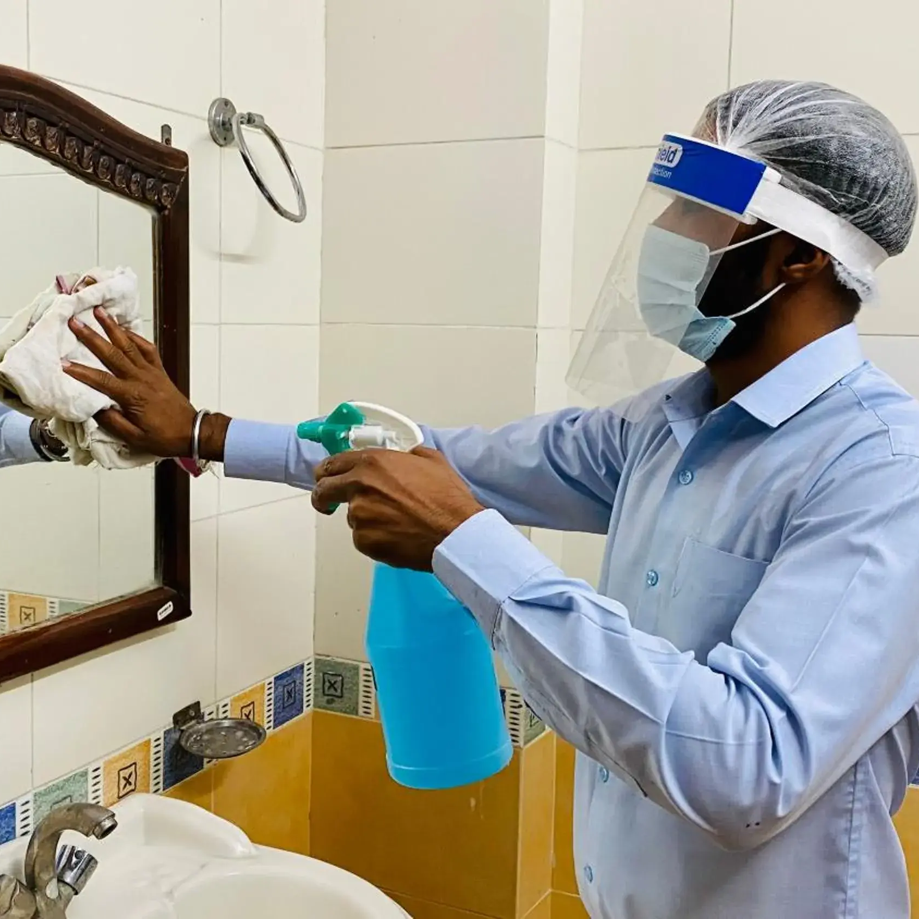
Input: What's the distance to the face shield from the camera position (m)? A rough figure will do. Answer in a sentence.
Output: From where the picture was taken, the face shield is about 1.05 meters away.
Input: Tell me the distance from the viewpoint to the surgical face mask. Answer in m. A rough figure will do. Answer in a sentence.
Output: The estimated depth of the surgical face mask from the camera is 1.05 meters.
Input: the depth at the white cleaning cloth (m)? A rough figure will do. Answer in a sentence.
Output: The white cleaning cloth is at a depth of 1.13 meters.
Input: distance from camera to the blue spray bottle (m)? A rough figure will do. Answer in a sentence.
Output: The blue spray bottle sits 1.16 meters from the camera.
Input: between the chrome towel ring and pixel (915, 563) which is further from camera
Answer in a sentence.
Output: Between the chrome towel ring and pixel (915, 563), the greater distance from the camera belongs to the chrome towel ring.
Input: Quick sanity check: pixel (516, 789) more than 3 meters out from the camera? Answer yes or no.
Output: no
